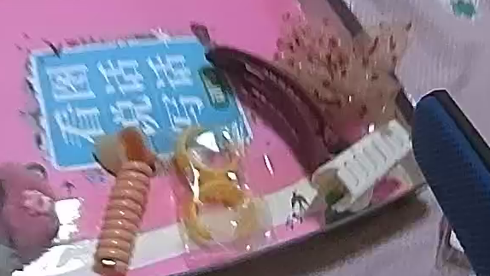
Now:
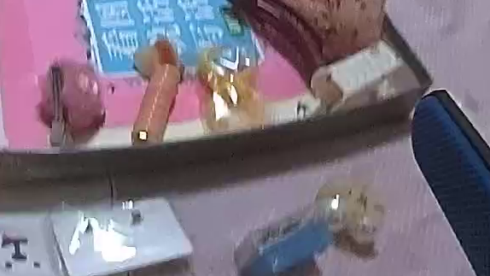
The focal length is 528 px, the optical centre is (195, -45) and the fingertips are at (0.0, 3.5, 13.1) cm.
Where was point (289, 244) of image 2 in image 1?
out of view
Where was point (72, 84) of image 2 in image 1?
[16, 201]
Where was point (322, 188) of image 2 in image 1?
out of view
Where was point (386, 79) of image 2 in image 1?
[399, 167]
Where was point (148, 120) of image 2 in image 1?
[114, 238]
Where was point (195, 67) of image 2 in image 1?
[170, 155]
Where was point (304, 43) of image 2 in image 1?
[300, 118]
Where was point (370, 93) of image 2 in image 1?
[380, 188]
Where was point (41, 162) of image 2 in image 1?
out of view
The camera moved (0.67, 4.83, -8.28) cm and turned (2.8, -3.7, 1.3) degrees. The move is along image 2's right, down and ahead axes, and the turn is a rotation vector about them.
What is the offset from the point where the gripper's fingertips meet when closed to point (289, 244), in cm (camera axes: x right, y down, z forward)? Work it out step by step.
Same point in image 1: out of view, so can't triangulate
Depth ≈ 23.2 cm
Right of the camera ≈ 4.7 cm
Down from the camera ≈ 14.4 cm
From the fingertips = (right, down, depth) - fingertips = (4.7, 14.4, 23.2) - (0.0, 3.5, 13.1) = (4.7, 10.9, 10.1) cm
Would the fingertips close on that exact spot? no
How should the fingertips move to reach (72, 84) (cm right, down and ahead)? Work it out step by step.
Same point in image 1: (16, 201)
Lens distortion: too large to triangulate
Depth ≈ 28.8 cm
Right of the camera ≈ -7.0 cm
Down from the camera ≈ 7.3 cm
From the fingertips = (right, down, depth) - fingertips = (-7.0, 7.3, 28.8) - (0.0, 3.5, 13.1) = (-7.0, 3.8, 15.7) cm
Would the fingertips close on that exact spot? no
